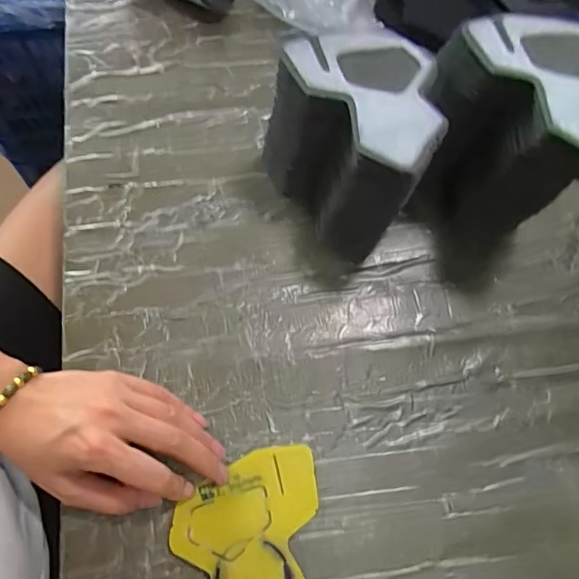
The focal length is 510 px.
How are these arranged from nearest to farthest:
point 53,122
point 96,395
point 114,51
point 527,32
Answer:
point 96,395, point 527,32, point 114,51, point 53,122

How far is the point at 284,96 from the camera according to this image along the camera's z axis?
1.207 ft

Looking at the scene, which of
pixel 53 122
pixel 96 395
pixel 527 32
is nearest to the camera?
pixel 96 395

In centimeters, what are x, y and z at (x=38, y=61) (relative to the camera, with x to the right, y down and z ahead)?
(-39.1, -35.3, 77.8)

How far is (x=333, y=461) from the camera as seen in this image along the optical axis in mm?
363

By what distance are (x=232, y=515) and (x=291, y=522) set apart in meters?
0.039

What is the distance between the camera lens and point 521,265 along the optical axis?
0.434 metres

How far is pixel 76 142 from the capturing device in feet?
1.441

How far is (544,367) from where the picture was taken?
1.318ft

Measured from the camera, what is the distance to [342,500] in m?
0.354

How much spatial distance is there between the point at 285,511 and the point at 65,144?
13.83 inches

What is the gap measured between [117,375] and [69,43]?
1.092 feet

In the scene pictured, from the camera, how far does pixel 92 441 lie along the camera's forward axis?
29.7 cm

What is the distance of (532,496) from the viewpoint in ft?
1.196

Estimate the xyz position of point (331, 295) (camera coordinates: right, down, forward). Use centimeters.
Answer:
(3.3, 0.5, 41.1)

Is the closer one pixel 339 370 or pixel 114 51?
pixel 339 370

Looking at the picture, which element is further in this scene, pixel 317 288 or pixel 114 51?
pixel 114 51

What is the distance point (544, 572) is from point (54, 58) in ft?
2.859

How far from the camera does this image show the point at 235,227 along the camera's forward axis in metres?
0.423

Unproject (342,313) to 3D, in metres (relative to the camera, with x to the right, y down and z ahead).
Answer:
(0.041, 0.020, 0.405)

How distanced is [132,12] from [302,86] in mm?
254

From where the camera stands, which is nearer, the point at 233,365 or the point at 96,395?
the point at 96,395

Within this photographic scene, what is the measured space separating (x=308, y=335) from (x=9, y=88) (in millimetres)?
740
